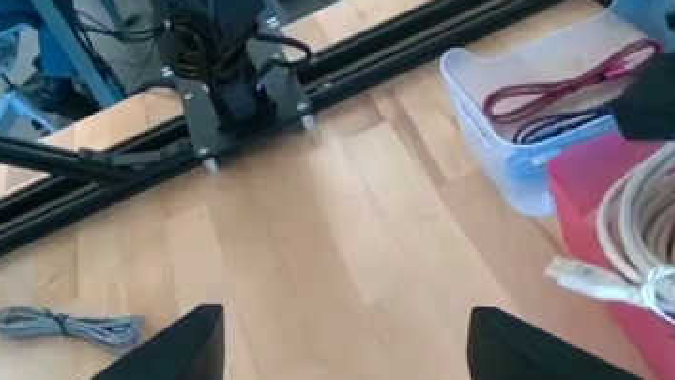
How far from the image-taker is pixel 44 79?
2.153 m

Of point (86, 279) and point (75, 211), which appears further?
point (75, 211)

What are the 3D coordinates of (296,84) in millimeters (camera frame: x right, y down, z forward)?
(-43, -106, 640)

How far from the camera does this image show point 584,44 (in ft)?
1.922

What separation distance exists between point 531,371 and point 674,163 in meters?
0.353

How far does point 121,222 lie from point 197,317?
55.1cm

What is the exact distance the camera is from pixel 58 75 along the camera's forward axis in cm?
212.0

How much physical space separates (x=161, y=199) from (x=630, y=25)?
1.522ft

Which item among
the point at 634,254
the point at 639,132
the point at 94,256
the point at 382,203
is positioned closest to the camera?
the point at 639,132

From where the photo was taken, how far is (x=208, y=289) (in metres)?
0.516

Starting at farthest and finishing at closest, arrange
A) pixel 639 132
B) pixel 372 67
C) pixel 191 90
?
pixel 191 90 > pixel 372 67 > pixel 639 132

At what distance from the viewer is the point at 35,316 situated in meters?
0.538

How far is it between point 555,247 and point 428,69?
0.257 m

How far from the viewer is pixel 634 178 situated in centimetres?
38.6

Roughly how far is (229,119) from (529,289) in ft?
1.123

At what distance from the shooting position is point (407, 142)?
57.5 centimetres

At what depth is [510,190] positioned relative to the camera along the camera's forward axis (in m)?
0.472

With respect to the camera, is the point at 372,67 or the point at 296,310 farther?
the point at 372,67

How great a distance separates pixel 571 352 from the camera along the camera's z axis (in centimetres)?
8.7

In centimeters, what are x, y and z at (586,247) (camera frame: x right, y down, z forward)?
(15.9, 3.7, 40.5)

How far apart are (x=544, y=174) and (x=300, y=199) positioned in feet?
0.698

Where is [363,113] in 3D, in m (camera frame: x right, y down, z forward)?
(0.024, -0.074, 0.621)

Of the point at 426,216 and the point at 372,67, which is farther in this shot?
the point at 372,67
